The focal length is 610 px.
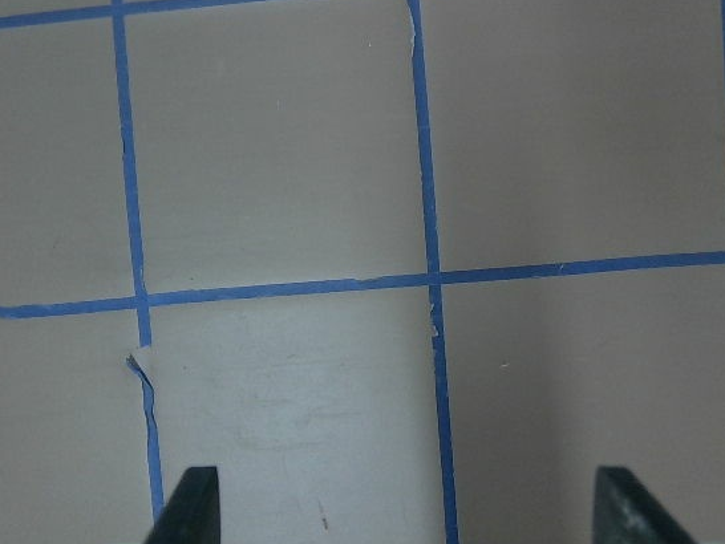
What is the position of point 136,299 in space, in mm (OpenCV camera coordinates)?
(-187, 22, 505)

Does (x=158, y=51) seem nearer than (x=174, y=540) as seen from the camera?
No

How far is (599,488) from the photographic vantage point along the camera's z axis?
0.471 feet

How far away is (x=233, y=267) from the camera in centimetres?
50.0

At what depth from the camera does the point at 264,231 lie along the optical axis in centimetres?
49.7

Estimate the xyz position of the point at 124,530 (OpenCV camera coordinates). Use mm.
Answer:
(-200, 216, 517)

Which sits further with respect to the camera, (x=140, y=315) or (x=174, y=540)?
(x=140, y=315)

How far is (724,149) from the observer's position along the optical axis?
480mm

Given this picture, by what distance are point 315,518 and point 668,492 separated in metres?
0.285

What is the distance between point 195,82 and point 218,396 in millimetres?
257

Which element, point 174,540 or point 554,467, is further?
point 554,467

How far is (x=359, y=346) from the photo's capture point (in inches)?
19.68

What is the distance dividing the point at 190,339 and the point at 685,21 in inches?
18.40

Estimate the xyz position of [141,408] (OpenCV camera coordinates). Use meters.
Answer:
(-0.183, 0.113, 0.510)

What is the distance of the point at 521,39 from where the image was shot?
18.93 inches

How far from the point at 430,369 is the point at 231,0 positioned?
13.31 inches

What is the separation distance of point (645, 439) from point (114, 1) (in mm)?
556

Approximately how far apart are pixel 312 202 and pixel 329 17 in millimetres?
148

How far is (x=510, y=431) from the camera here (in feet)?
1.638

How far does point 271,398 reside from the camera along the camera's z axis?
506 mm

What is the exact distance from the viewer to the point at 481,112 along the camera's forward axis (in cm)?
48.5
